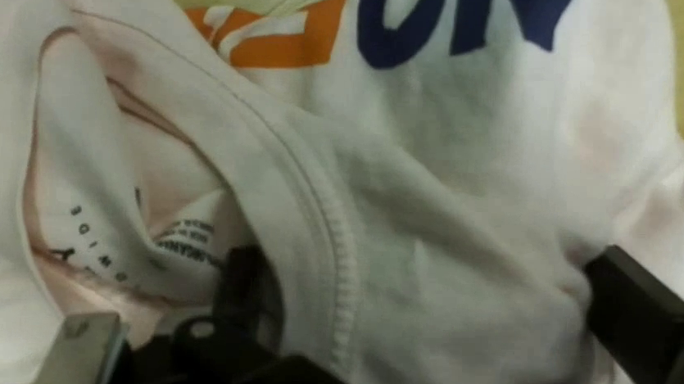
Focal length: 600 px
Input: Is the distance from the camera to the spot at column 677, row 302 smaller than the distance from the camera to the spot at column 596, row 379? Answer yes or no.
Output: Yes.
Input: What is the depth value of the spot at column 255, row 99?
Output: 15.3 centimetres.
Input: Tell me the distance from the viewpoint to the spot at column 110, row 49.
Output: 15.1 centimetres.
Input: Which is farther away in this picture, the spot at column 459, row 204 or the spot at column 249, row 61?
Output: The spot at column 249, row 61.
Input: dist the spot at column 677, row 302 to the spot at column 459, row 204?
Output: 5.0 centimetres.
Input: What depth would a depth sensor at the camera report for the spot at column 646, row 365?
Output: 13.4 centimetres.
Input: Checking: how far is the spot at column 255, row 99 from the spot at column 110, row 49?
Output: 3.9 centimetres.
